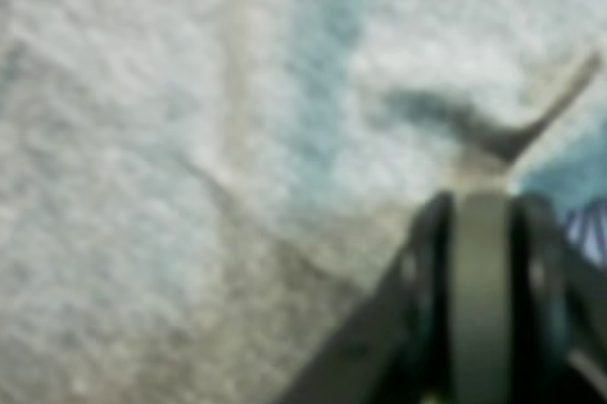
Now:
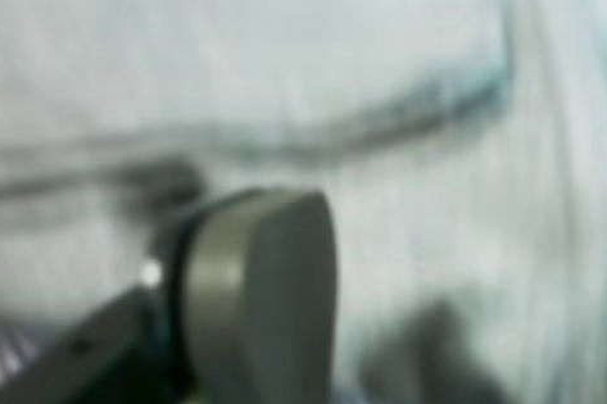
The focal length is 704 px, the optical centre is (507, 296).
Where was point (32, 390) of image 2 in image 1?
on the gripper
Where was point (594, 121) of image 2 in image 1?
out of view
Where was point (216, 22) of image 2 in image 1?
out of view
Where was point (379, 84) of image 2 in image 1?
out of view
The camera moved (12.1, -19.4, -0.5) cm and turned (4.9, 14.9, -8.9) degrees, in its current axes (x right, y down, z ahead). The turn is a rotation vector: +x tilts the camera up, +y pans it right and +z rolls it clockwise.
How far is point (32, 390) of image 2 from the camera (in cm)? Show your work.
Same point in image 1: it moves with the camera, so can't triangulate
Estimated depth ≈ 6.6 cm
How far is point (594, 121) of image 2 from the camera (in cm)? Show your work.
Same point in image 1: out of view, so can't triangulate
Estimated depth ≈ 18.6 cm
